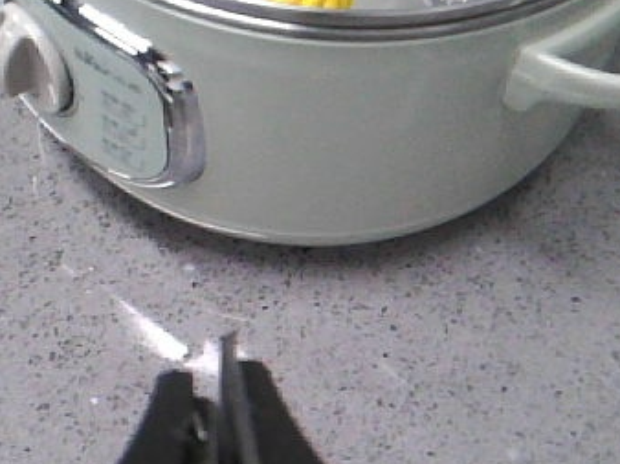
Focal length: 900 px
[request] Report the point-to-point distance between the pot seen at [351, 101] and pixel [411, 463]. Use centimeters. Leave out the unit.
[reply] 13.4
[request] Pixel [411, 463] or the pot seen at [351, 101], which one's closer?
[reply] pot seen at [351, 101]
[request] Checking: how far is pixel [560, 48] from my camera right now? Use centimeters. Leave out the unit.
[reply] 26.4
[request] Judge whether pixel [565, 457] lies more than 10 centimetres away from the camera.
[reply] Yes.
